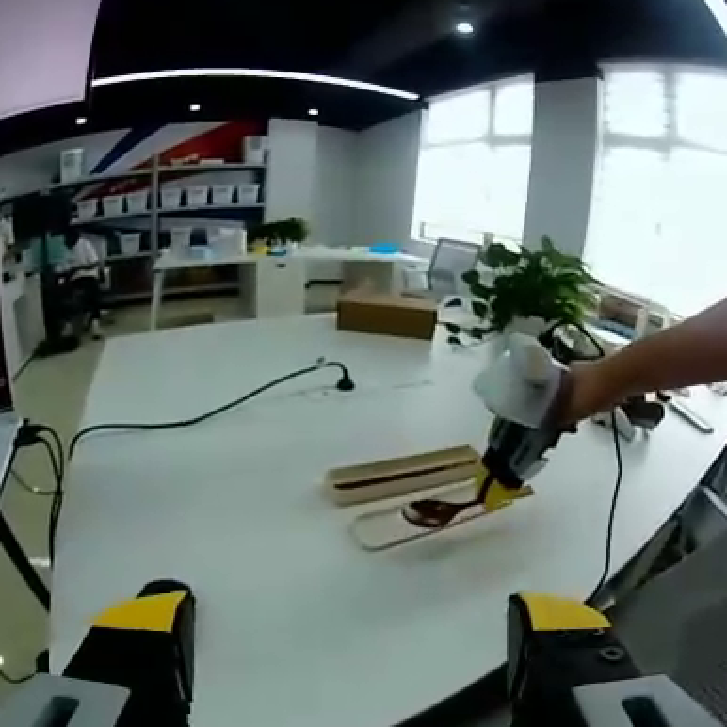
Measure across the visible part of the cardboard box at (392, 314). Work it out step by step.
Actual size ≈ 30.4 cm
Endpoints: (337, 308), (436, 320)
Size in the image = √((436 - 337)² + (320 - 308)²) = 100 px
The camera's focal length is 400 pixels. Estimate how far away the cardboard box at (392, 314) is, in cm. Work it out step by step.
Depth = focal length · actual size / size in the image = 400 · 30.4 / 100 = 121.6 cm
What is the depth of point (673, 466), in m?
0.645
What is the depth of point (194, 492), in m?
0.500
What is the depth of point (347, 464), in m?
0.591
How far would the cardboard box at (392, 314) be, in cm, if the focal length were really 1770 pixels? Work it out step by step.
Depth = focal length · actual size / size in the image = 1770 · 30.4 / 100 = 538.1 cm
